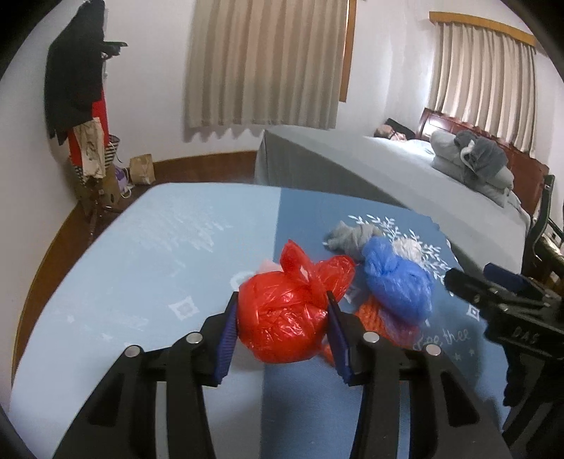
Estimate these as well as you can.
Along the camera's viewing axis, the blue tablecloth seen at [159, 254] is 0.232 meters out.
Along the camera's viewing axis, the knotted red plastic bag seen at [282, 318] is 0.096 meters out.
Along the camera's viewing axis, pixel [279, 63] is 1.483 meters out.
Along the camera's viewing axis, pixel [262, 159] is 1.544 meters out.
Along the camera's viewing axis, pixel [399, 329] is 0.163 meters out.
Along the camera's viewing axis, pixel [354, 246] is 0.243 meters out.
